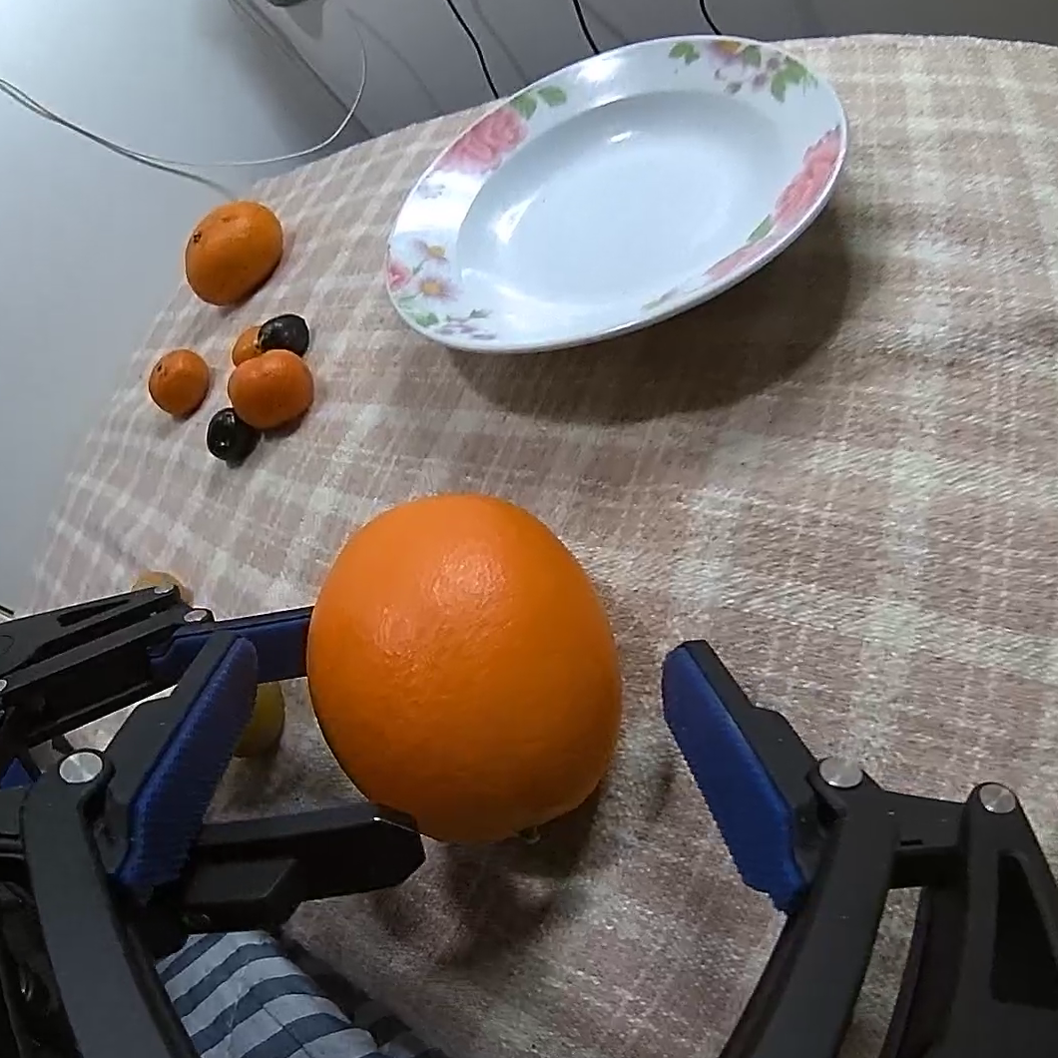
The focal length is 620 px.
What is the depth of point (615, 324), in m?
0.149
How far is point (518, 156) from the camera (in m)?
0.246
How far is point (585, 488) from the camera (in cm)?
17.1
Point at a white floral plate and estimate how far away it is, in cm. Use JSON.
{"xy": [652, 173], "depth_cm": 21.1}
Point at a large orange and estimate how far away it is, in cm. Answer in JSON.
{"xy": [463, 673], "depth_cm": 9.7}
